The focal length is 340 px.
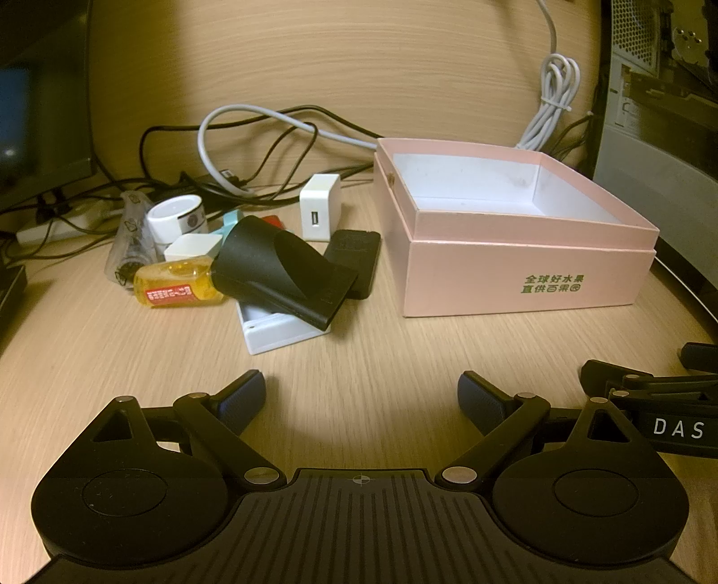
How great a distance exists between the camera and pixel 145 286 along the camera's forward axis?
0.19m

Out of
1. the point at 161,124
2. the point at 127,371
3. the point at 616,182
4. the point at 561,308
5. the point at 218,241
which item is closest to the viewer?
the point at 127,371

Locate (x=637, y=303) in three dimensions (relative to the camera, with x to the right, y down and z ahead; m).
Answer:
(0.234, 0.006, 0.214)

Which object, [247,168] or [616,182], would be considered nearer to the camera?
[616,182]

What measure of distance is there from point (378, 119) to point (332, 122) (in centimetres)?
5.5

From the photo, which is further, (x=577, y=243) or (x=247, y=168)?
(x=247, y=168)

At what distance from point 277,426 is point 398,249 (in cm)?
12.4

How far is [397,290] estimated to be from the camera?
0.723ft

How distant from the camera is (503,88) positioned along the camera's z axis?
33.7 centimetres

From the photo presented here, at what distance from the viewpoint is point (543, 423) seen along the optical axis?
8.0 cm

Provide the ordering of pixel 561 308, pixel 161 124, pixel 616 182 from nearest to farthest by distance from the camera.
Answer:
pixel 561 308
pixel 616 182
pixel 161 124

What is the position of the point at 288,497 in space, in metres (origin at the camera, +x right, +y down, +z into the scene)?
(-0.014, 0.038, 0.055)

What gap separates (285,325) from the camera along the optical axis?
0.17 m

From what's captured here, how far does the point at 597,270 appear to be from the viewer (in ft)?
0.60

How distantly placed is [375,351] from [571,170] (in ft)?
0.91

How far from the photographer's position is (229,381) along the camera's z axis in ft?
0.54

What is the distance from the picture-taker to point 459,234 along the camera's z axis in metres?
0.17

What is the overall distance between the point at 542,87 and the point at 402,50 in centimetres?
18.0

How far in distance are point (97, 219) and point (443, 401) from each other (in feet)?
1.47

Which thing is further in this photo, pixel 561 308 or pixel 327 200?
pixel 327 200

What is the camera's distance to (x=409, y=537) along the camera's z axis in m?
0.04

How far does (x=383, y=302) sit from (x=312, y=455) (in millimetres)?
110

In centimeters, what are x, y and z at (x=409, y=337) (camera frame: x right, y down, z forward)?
(2.8, 2.3, 19.0)
